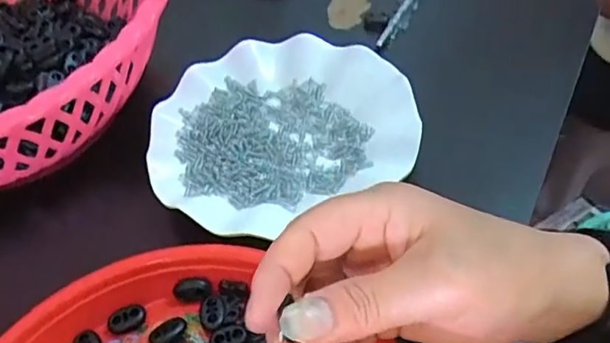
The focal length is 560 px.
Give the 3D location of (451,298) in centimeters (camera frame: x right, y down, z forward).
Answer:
(5.5, 4.8, 20.8)

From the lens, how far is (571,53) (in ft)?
2.290

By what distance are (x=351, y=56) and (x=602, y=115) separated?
0.609m

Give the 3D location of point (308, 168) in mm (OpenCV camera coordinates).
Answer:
(2, -2, 371)

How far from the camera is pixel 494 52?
70.3 centimetres

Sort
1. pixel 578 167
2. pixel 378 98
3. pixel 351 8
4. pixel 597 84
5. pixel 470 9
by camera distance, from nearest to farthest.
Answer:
pixel 378 98 → pixel 351 8 → pixel 470 9 → pixel 597 84 → pixel 578 167

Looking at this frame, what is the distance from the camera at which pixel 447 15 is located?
0.649 metres

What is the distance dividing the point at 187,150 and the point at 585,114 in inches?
27.66

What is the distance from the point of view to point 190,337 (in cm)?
30.4

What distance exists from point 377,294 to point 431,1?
1.611 feet

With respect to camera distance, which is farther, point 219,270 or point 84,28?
point 84,28

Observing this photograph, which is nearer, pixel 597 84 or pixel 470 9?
pixel 470 9

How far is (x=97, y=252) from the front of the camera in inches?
16.01

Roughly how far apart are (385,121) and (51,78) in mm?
227

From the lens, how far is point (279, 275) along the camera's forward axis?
213 millimetres

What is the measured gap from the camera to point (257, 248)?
1.047 feet

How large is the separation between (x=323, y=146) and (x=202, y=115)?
0.290 ft

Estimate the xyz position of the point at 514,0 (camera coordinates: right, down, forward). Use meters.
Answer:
(0.225, -0.183, 0.597)

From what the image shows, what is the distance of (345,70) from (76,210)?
21.9cm

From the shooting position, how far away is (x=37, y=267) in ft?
1.291

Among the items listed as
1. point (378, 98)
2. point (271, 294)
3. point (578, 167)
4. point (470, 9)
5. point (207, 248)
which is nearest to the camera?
point (271, 294)

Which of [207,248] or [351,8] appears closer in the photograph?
[207,248]

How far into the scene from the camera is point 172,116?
39.2 centimetres
